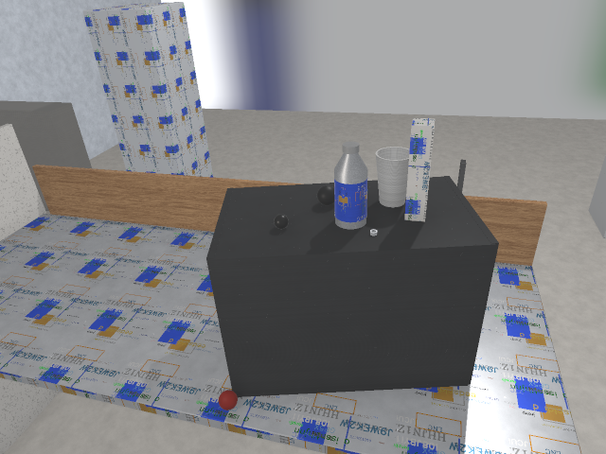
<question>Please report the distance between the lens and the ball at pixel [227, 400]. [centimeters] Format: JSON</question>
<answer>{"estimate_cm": 91.8}</answer>
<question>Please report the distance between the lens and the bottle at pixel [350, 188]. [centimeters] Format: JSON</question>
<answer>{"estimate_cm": 80.4}</answer>
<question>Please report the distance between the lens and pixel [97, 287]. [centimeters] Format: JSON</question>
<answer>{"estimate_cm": 133.7}</answer>
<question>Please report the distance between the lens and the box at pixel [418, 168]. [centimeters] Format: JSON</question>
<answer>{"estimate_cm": 80.6}</answer>
